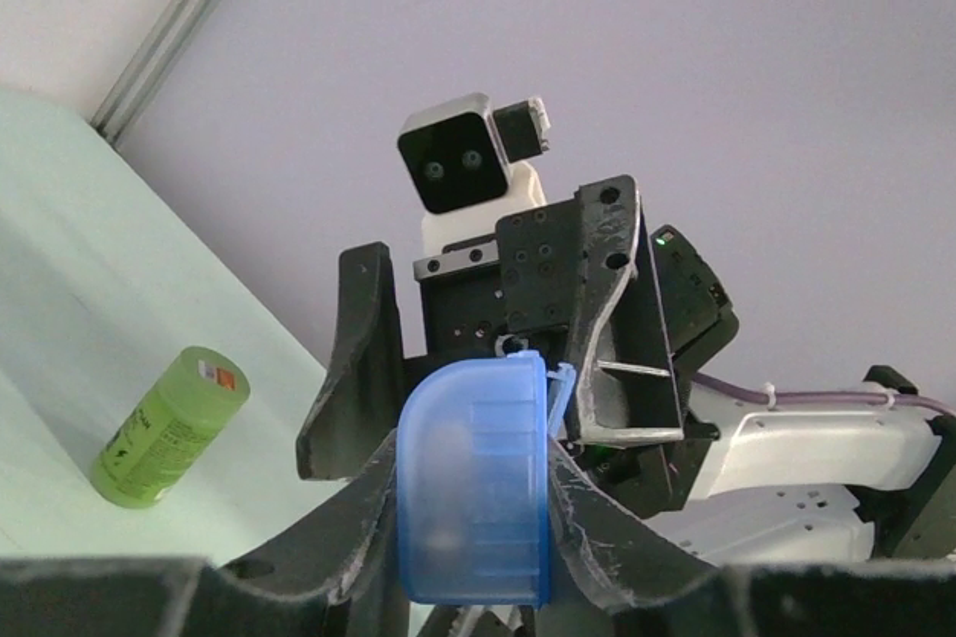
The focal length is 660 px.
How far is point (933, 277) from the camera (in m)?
0.69
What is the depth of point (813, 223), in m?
0.70
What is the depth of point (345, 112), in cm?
78.7
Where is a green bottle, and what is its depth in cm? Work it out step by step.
Pixel: (170, 426)
Opposite edges: (110, 501), (228, 359)
Span in the image = sqrt((228 - 110)^2 + (501 - 359)^2) = 185 px
Real span ≈ 11.7 cm
Distance from the camera = focal length * real span / span in the image = 660 * 11.7 / 185 = 41.7 cm
